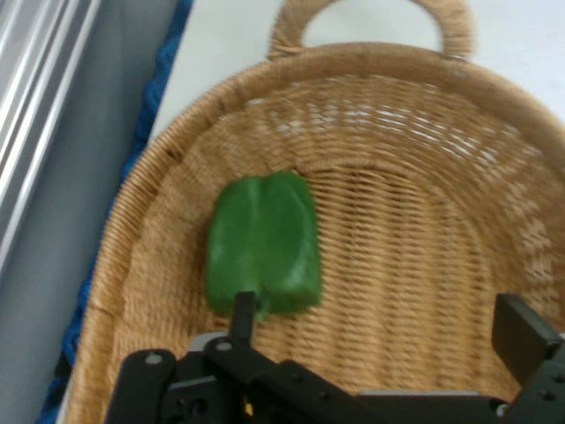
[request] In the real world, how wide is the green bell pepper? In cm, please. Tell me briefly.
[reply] I'd say 5.9 centimetres.
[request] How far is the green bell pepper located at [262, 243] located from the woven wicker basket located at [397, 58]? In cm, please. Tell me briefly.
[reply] Looks like 12.7 centimetres.
